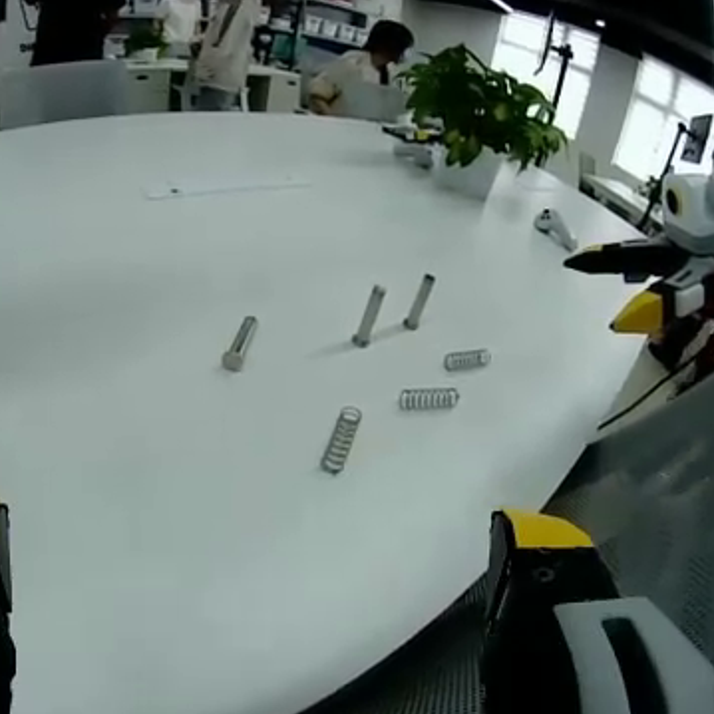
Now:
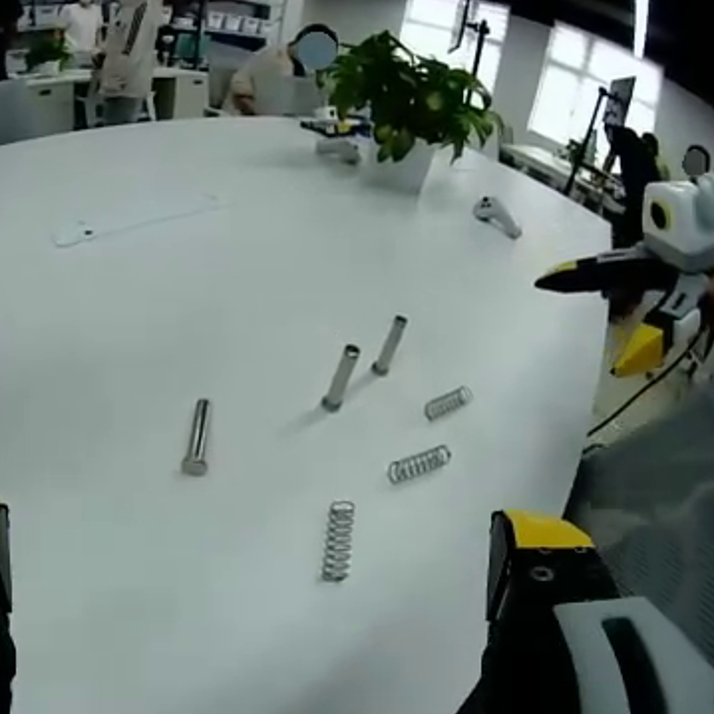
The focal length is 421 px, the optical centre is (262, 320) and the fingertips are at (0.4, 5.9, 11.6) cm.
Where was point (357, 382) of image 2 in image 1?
[386, 329]
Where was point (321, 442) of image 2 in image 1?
[344, 366]
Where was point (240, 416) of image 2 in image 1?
[279, 336]
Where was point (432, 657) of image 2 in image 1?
[412, 558]
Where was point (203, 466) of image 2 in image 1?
[240, 362]
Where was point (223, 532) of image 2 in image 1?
[245, 415]
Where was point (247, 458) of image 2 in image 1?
[279, 368]
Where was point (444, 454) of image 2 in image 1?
[453, 396]
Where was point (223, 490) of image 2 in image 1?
[253, 387]
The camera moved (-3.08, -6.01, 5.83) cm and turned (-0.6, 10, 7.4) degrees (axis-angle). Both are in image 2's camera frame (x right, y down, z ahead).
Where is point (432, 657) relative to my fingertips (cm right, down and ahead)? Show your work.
Same point in image 1: (412, 558)
Lens distortion: too large to triangulate
Depth by eye ≈ 17.0 cm
Right of the camera ≈ 9.9 cm
Down from the camera ≈ 19.6 cm
From the fingertips = (right, down, depth) − fingertips = (9.9, 19.6, 17.0) − (0.4, 5.9, 11.6) = (9.5, 13.7, 5.4) cm
Between the fingers? no
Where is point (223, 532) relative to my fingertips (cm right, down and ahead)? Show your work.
Same point in image 1: (245, 415)
Lens distortion: too large to triangulate
Depth by eye ≈ 23.1 cm
Right of the camera ≈ -2.3 cm
Down from the camera ≈ 12.8 cm
From the fingertips = (right, down, depth) − fingertips = (-2.3, 12.8, 23.1) − (0.4, 5.9, 11.6) = (-2.7, 6.9, 11.5) cm
Between the fingers? no
